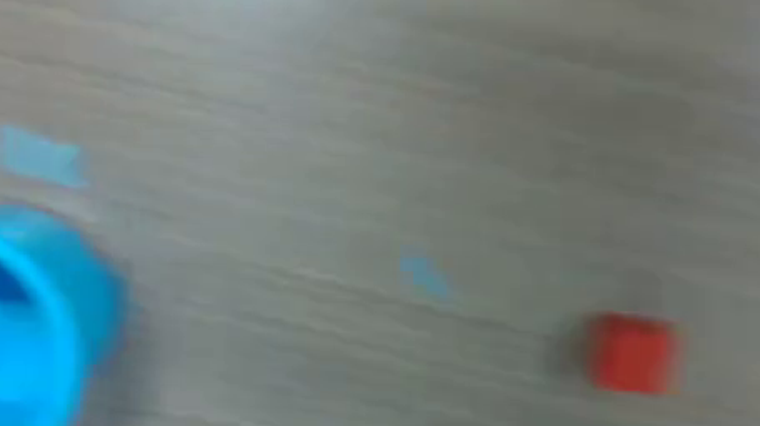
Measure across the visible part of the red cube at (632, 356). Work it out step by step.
Real size ≈ 3.2 cm
Opposite edges: (628, 392), (638, 316)
Size in pixels = sqrt((638 - 628)^2 + (392 - 316)^2) = 77 px
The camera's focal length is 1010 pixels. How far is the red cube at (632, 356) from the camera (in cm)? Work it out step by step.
Distance = focal length * real size / size in pixels = 1010 * 3.2 / 77 = 42.0 cm
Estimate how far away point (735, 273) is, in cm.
41.3
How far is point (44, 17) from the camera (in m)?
0.385
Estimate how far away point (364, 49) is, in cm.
38.6
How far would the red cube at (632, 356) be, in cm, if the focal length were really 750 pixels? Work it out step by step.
Distance = focal length * real size / size in pixels = 750 * 3.2 / 77 = 31.2 cm
